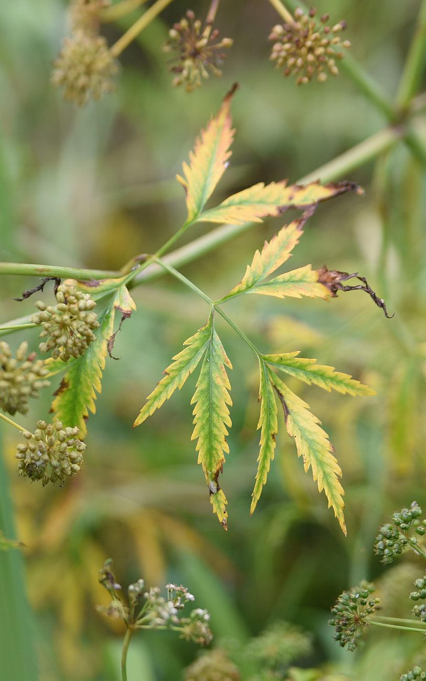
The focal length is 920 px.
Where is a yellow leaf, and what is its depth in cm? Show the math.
Location: (272, 201)
Edge pixels: (197, 218), (356, 184)
Apparent span = √((356 - 197)² + (218 - 184)²) = 163 px
True span ≈ 4.2 cm
Distance = focal length · true span / apparent span = 920 · 4.2 / 163 = 23.7 cm
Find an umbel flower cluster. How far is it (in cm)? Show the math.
Location: (154, 607)
Edge pixels: (99, 580), (212, 635)
Apparent span = √((212 - 99)² + (635 - 580)²) = 126 px
True span ≈ 2.9 cm
Distance = focal length · true span / apparent span = 920 · 2.9 / 126 = 21.2 cm
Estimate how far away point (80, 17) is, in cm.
30.9
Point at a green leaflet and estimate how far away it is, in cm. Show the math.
Location: (213, 415)
Edge pixels: (211, 315), (226, 528)
Apparent span = √((226 - 211)² + (528 - 315)²) = 214 px
True span ≈ 4.9 cm
Distance = focal length · true span / apparent span = 920 · 4.9 / 214 = 21.1 cm
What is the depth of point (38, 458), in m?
0.20
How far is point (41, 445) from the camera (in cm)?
20.0
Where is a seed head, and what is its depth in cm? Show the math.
Location: (67, 323)
Edge pixels: (60, 359), (74, 286)
Apparent span = √((74 - 60)² + (359 - 286)²) = 74 px
True span ≈ 1.7 cm
Distance = focal length · true span / apparent span = 920 · 1.7 / 74 = 21.1 cm
